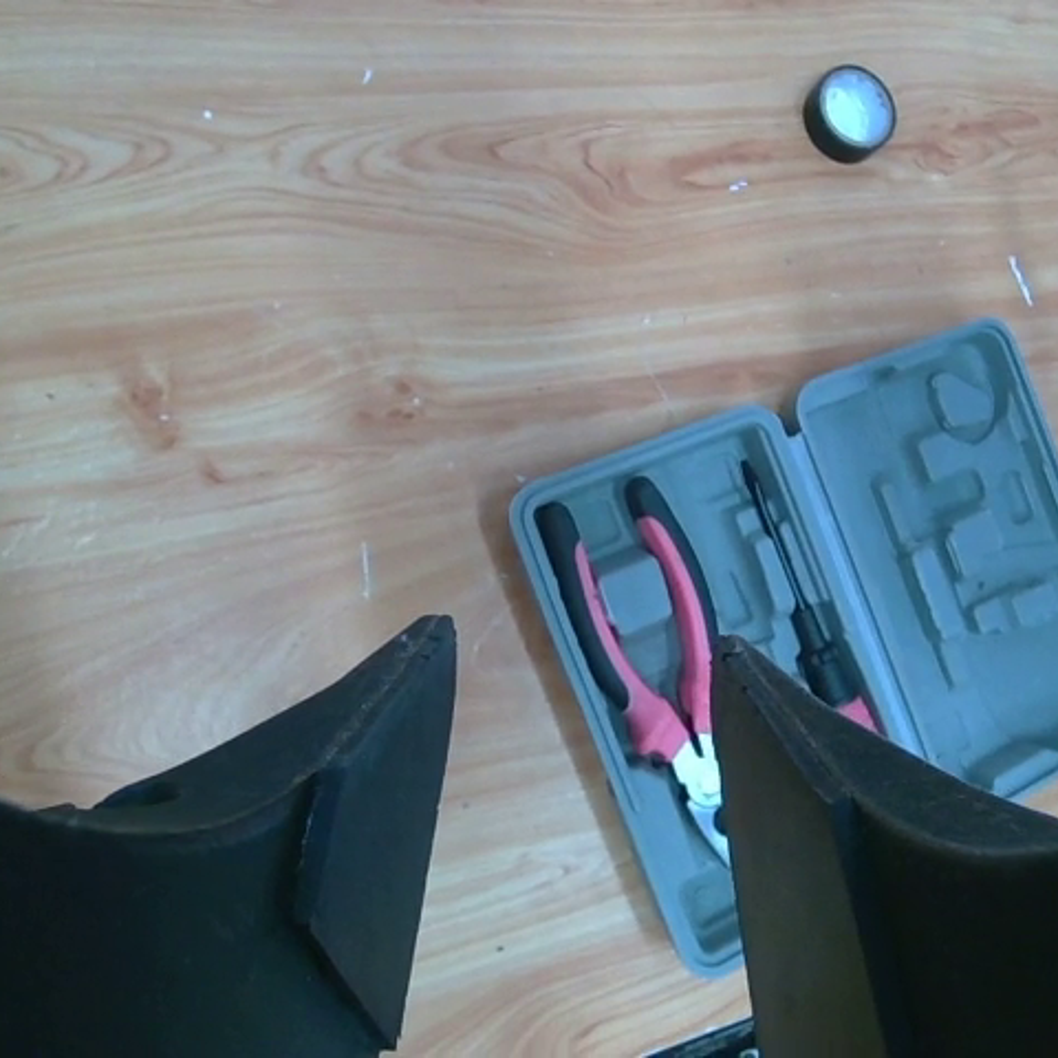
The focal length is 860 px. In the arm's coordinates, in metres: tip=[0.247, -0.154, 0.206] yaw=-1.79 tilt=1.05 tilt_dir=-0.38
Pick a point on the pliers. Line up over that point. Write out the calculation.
Pliers: at (666, 737)
Spot straight below the gripper: (452, 655)
Gap right in the image ≈ 0.080 m
Gap up in the image ≈ -0.029 m
Image right, in the arm's axes = (cos(yaw), sin(yaw)) = (cos(-1.79), sin(-1.79)) = (-0.217, -0.976)
Image up, in the arm's axes = (-sin(yaw), cos(yaw)) = (0.976, -0.217)
Move = gap right · image right + gap up · image up = 0.080 · (-0.217, -0.976) + (-0.029) · (0.976, -0.217) = (-0.046, -0.072) m
Goal = tip + move = (0.247, -0.154) + (-0.046, -0.072) = (0.201, -0.226) m
Length of the move = √((-0.046)² + (-0.072)²) = 0.085 m
Lined up before moving (within 0.02 m)? 0.085 ≥ 0.02, so no
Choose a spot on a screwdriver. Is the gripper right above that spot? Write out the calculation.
Screwdriver: at (823, 662)
Spot straight below the gripper: (452, 655)
Gap right in the image ≈ 0.149 m
Gap up in the image ≈ 0.001 m
Image right, in the arm's axes = (cos(yaw), sin(yaw)) = (cos(-1.79), sin(-1.79)) = (-0.217, -0.976)
Image up, in the arm's axes = (-sin(yaw), cos(yaw)) = (0.976, -0.217)
Move = gap right · image right + gap up · image up = 0.149 · (-0.217, -0.976) + 0.001 · (0.976, -0.217) = (-0.031, -0.146) m
Goal = tip + move = (0.247, -0.154) + (-0.031, -0.146) = (0.216, -0.300) m
Length of the move = √((-0.031)² + (-0.146)²) = 0.149 m
Lined up (within 0.02 m)? 0.149 ≥ 0.02, so no
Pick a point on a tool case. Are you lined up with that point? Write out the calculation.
Tool case: at (940, 530)
Spot straight below the gripper: (452, 655)
Gap right in the image ≈ 0.216 m
Gap up in the image ≈ 0.060 m
Image right, in the arm's axes = (cos(yaw), sin(yaw)) = (cos(-1.79), sin(-1.79)) = (-0.217, -0.976)
Image up, in the arm's axes = (-sin(yaw), cos(yaw)) = (0.976, -0.217)
Move = gap right · image right + gap up · image up = 0.216 · (-0.217, -0.976) + 0.060 · (0.976, -0.217) = (0.012, -0.224) m
Goal = tip + move = (0.247, -0.154) + (0.012, -0.224) = (0.259, -0.378) m
Length of the move = √(0.012² + (-0.224)²) = 0.224 m
Lined up (within 0.02 m)? 0.224 ≥ 0.02, so no
